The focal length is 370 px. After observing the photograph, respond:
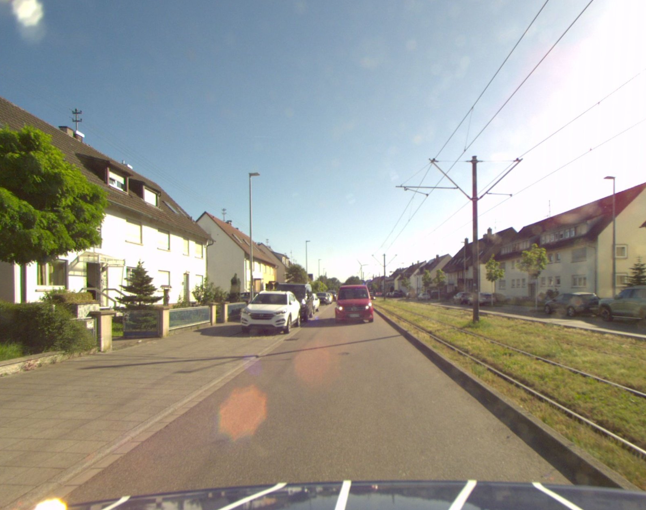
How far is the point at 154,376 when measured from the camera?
7498 mm

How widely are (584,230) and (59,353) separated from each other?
42.2 metres

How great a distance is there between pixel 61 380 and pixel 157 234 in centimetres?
1824

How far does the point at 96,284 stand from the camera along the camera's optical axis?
18.5 meters

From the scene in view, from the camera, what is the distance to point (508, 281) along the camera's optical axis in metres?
51.6

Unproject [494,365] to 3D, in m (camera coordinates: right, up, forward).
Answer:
(3.62, -2.34, 7.32)

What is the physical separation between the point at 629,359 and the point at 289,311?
10.6 m

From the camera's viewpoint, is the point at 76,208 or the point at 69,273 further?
the point at 69,273

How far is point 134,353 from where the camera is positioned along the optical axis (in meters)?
9.96

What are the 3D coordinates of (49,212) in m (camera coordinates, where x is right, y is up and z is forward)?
(-5.60, 0.81, 8.20)

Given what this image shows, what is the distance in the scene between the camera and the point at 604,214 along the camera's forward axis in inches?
1374

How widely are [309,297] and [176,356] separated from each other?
35.4 feet

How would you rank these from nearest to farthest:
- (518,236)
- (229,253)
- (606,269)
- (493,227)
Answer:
(606,269) < (229,253) < (518,236) < (493,227)

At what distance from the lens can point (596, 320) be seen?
18426 mm

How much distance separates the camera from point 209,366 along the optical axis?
27.7ft

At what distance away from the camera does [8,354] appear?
7239 millimetres

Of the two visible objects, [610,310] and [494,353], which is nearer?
[494,353]

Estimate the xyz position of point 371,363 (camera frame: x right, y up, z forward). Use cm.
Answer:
(113, -249, 812)

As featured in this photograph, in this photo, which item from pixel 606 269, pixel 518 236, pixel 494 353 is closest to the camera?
pixel 494 353

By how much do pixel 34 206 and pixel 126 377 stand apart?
13.0 feet

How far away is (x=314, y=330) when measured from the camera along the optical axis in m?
16.3

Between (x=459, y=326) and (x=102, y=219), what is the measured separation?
44.5 feet

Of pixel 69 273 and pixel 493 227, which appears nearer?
pixel 69 273
